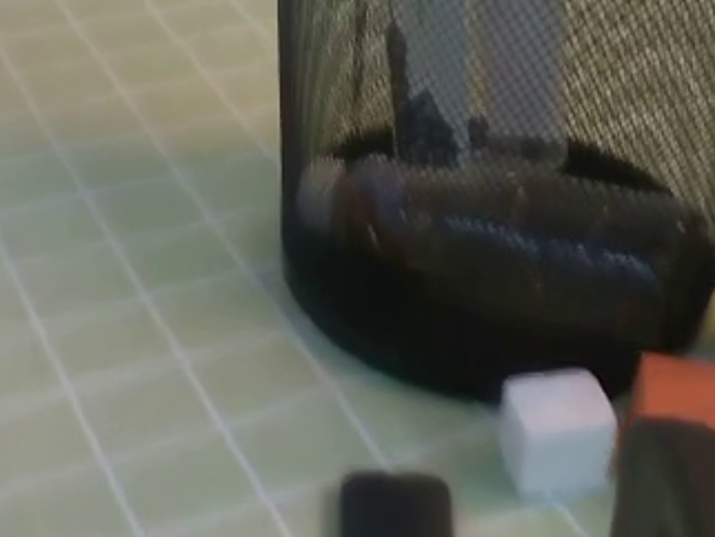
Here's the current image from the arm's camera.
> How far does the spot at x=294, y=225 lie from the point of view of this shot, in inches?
21.5
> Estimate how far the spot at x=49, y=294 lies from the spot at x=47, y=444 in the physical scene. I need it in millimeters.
86
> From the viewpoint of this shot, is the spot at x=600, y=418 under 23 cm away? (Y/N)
N
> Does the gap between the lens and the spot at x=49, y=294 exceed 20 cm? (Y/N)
Y
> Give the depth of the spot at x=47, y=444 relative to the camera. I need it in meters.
0.489
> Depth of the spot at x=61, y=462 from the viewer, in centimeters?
48.3
